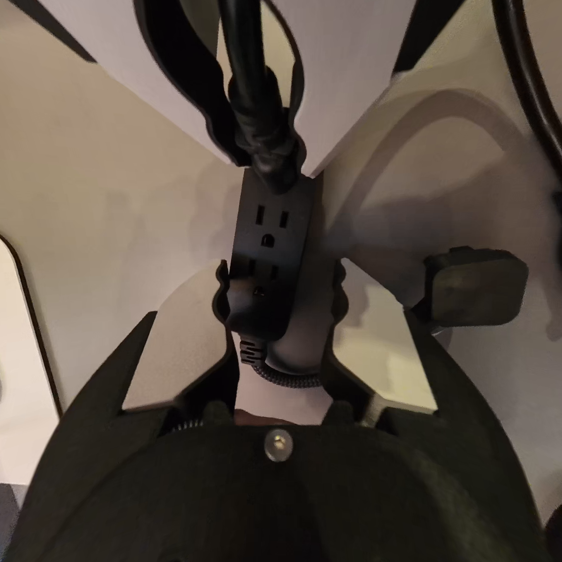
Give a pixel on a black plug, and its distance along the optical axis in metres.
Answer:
(270, 161), 0.091 metres

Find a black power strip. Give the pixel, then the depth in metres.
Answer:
(270, 240), 0.129 metres

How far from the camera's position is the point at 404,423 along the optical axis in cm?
5.6

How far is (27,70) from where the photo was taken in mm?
146

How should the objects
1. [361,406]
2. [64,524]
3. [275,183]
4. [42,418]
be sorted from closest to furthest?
[64,524] < [361,406] < [275,183] < [42,418]

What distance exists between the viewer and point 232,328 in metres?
0.139

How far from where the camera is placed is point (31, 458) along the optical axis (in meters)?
0.207

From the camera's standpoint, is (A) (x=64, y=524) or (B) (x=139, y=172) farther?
(B) (x=139, y=172)

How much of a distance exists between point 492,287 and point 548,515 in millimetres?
199

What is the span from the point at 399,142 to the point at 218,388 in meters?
0.151

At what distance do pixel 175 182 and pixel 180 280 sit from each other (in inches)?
2.51

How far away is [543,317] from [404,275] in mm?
83

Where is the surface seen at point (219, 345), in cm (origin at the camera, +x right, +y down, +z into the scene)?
(-2.0, 2.1, 7.5)

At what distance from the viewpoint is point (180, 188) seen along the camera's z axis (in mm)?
150

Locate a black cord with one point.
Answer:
(529, 76)

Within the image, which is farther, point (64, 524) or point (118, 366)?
point (118, 366)

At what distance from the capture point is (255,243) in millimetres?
127

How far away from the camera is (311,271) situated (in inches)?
5.96

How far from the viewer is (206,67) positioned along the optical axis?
0.066m

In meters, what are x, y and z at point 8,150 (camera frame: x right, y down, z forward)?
(-0.182, -0.087, 0.158)
